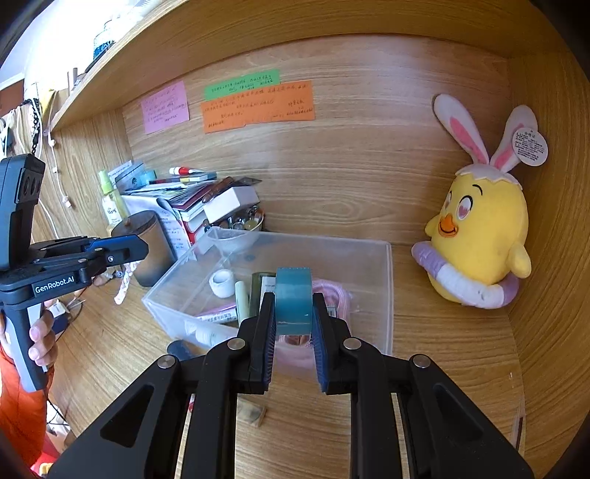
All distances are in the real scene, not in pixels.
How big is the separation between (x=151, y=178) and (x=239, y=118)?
266 millimetres

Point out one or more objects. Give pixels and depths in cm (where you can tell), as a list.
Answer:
- clear bin [384, 291]
- white tape roll [222, 282]: 30.2 cm
- dark green bottle [259, 291]
- teal tape roll [293, 300]: 11.0 cm

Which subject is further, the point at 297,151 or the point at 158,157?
the point at 158,157

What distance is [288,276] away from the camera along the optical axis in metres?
0.119

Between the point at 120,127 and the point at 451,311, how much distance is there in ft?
2.488

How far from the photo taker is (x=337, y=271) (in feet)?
1.003

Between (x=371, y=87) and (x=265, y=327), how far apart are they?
1.075 feet

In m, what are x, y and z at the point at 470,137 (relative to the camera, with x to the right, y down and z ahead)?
(0.234, -0.140, 0.201)

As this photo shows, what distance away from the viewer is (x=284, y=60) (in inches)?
10.21

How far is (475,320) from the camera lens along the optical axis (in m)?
0.215

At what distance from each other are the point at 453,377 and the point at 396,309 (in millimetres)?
120

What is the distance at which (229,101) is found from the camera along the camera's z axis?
0.324 meters

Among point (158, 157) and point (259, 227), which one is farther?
point (158, 157)

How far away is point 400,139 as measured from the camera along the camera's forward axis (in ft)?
0.917

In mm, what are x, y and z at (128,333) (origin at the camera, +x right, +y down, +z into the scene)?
(-248, 135, 265)

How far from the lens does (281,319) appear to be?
0.360ft

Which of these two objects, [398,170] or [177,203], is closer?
[398,170]

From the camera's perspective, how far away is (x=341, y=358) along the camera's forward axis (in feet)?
0.232
